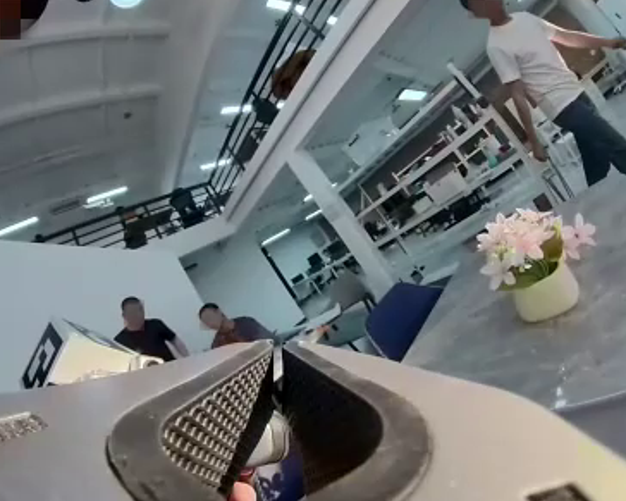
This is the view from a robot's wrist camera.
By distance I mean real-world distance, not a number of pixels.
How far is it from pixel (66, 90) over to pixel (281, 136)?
roughly 470.6 cm
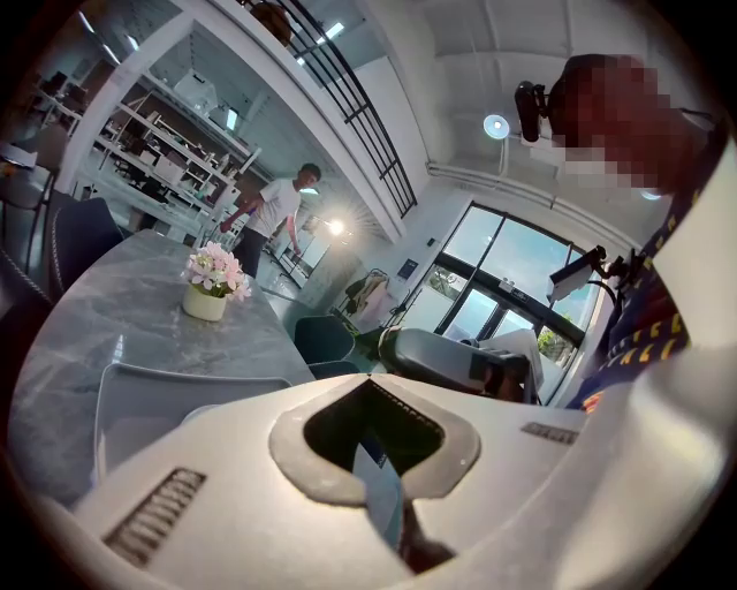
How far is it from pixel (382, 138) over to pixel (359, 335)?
roughly 395.8 cm
